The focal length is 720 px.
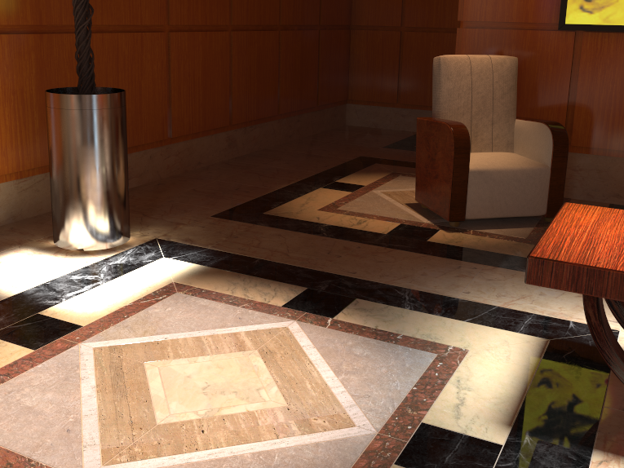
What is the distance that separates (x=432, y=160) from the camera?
4.34 m

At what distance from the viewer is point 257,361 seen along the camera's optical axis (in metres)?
2.56

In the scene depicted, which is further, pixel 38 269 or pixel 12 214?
pixel 12 214

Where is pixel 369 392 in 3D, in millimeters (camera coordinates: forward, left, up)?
(2378, -187, -510)

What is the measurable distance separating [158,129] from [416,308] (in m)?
2.71

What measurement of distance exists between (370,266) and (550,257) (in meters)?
1.54

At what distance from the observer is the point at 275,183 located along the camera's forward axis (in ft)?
17.0

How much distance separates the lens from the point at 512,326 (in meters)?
2.91

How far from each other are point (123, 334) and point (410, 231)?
191 centimetres

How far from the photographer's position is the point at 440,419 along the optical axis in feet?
7.34

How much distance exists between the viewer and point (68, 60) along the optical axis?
165 inches

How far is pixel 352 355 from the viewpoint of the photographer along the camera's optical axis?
2.62 m

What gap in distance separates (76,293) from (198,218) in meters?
1.26

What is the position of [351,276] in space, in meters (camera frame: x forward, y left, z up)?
(3.40, -0.19, -0.20)

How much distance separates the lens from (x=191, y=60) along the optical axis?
5.24 metres

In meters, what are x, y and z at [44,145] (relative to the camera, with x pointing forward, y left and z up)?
(4.14, 1.55, 0.51)

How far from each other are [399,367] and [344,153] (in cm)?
398

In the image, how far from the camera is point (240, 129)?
6.06 meters

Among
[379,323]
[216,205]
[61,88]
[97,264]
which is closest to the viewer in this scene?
[379,323]

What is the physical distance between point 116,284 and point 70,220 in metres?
0.59

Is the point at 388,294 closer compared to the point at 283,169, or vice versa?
the point at 388,294

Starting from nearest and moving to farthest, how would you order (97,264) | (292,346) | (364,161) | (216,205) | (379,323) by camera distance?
(292,346) < (379,323) < (97,264) < (216,205) < (364,161)
